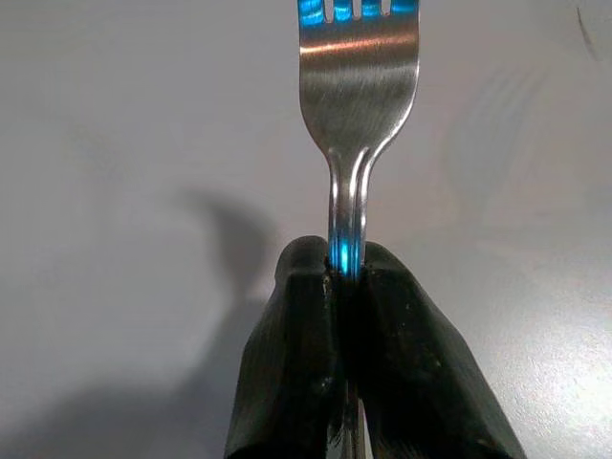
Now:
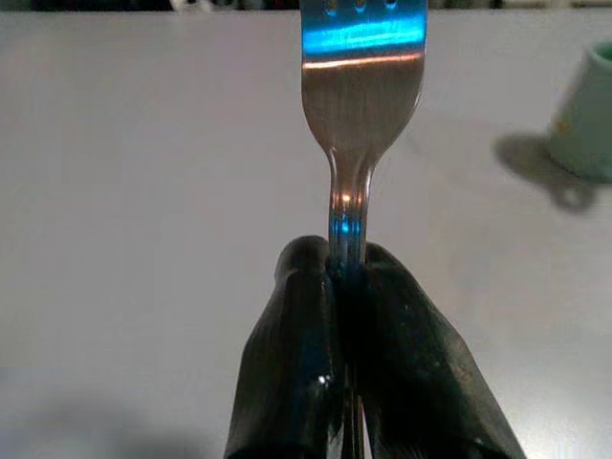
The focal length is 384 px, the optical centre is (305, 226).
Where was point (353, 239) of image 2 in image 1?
moved
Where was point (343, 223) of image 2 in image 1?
moved
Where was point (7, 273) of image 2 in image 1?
out of view
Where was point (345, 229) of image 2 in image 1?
moved
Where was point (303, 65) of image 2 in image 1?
moved
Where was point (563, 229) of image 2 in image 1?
out of view
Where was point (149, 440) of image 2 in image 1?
out of view
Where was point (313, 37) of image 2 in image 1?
moved
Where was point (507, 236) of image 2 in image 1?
out of view
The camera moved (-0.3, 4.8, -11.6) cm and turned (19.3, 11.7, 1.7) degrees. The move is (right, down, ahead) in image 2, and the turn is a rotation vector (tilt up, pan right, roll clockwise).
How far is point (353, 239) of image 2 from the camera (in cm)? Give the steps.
Match in image 1: it moved, so can't triangulate
Depth ≈ 8.4 cm
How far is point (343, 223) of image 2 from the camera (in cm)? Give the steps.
Match in image 1: it moved, so can't triangulate
Depth ≈ 8.6 cm
